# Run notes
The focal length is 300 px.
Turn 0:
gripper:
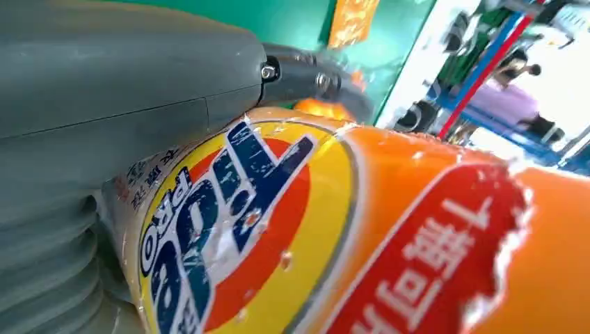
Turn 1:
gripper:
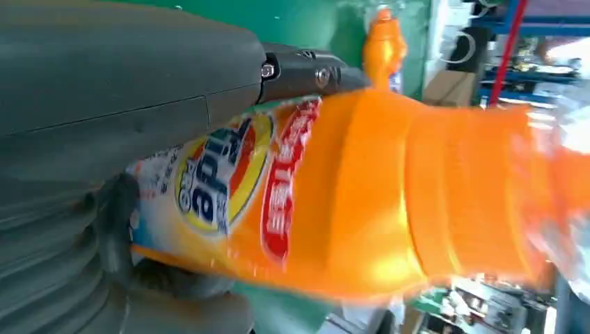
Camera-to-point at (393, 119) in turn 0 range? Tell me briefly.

896 mm from the camera.

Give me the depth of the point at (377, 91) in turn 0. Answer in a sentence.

It's 689 mm away.

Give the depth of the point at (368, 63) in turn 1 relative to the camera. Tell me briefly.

Depth: 477 mm.

